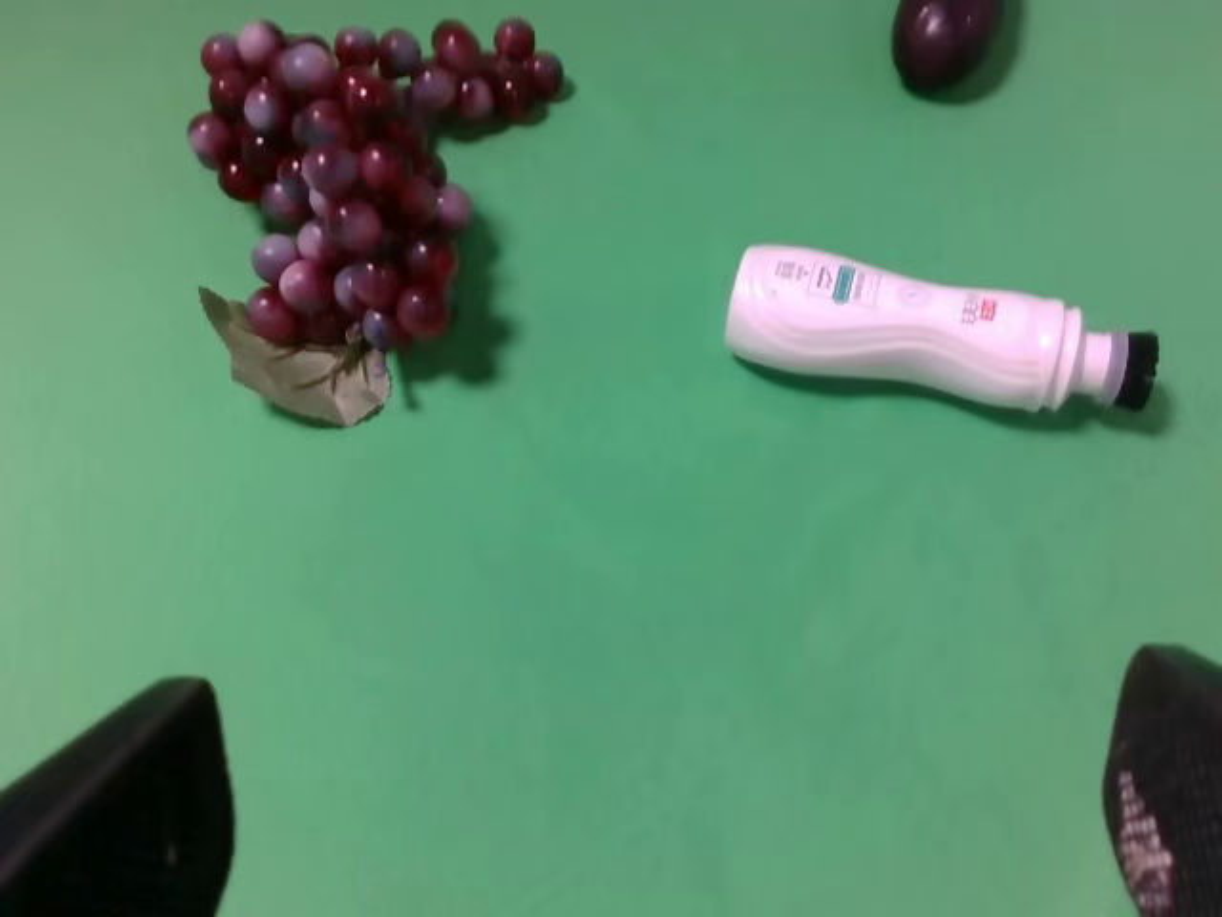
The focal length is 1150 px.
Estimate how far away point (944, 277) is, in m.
0.408
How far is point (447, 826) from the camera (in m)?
0.306
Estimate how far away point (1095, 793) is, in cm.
10.5
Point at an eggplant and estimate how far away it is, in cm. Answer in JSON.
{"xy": [946, 35], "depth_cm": 42.5}
